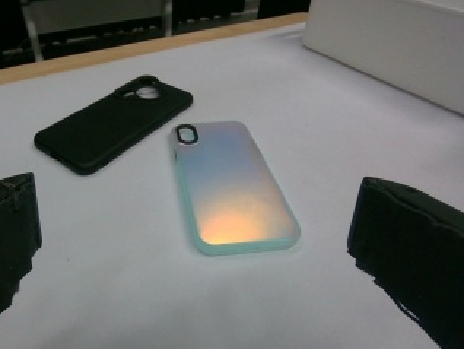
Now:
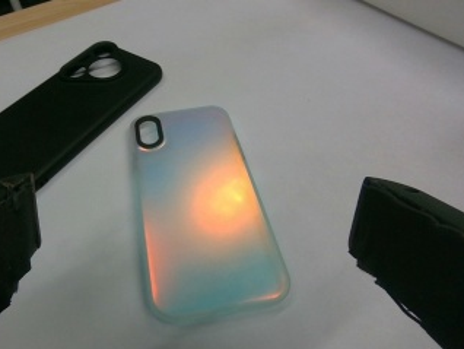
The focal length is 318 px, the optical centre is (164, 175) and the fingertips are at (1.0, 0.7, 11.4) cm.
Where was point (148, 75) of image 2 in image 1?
[182, 99]
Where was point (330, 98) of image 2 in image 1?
[324, 124]
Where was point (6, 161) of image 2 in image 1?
[75, 147]
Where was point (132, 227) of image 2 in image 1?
[176, 195]
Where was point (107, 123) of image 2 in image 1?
[152, 128]
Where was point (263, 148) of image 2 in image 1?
[275, 150]
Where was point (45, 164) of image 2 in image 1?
[106, 151]
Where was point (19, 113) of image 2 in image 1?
[84, 117]
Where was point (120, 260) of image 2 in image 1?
[168, 215]
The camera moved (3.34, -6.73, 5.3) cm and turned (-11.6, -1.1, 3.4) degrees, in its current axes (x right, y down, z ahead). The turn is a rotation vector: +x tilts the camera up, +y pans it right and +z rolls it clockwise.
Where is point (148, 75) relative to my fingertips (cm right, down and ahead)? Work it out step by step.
Match in image 1: (182, 99)
Lens distortion: small
Without the rotation = (182, 99) rotated by (11.6, 1.1, -3.4) degrees = (183, 25)
Disparity in y = 25 - 75 = -50 px
Pixels from centre = 25 - 175 = -150 px
Depth = (focal length * move down - pixels from centre * move ahead) / disparity = (318 * (-6.73) - (-150) * 5.3) / (-50) = (-2140.14 - (-795)) / (-50) = -1345.14 / (-50) = 26.9 cm
Right of the camera = (x - centre x) * depth / focal length = (148 - 164) * 26.9 / 318 = -1.4 cm
Down from the camera = (y - centre y) * depth / focal length = (75 - 175) * 26.9 / 318 = -8.5 cm
Offset = (right, down, depth) - fingertips = (-1.4, -8.5, 26.9) - (1.0, 0.7, 11.4) = (-2.4, -9.2, 15.5) cm
Between the fingers? no
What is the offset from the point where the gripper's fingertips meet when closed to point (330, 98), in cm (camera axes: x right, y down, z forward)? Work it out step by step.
Match in image 1: (324, 124)
Lens distortion: small
Without the rotation = (324, 124) rotated by (11.6, 1.1, -3.4) degrees = (336, 43)
Disparity in y = 43 - 98 = -55 px
Pixels from centre = 43 - 175 = -132 px
Depth = (focal length * move down - pixels from centre * move ahead) / disparity = (318 * (-6.73) - (-132) * 5.3) / (-55) = (-2140.14 - (-699.6)) / (-55) = -1440.54 / (-55) = 26.2 cm
Right of the camera = (x - centre x) * depth / focal length = (330 - 164) * 26.2 / 318 = 13.7 cm
Down from the camera = (y - centre y) * depth / focal length = (98 - 175) * 26.2 / 318 = -6.3 cm
Offset = (right, down, depth) - fingertips = (13.7, -6.3, 26.2) - (1.0, 0.7, 11.4) = (12.7, -7.0, 14.8) cm
Between the fingers? no
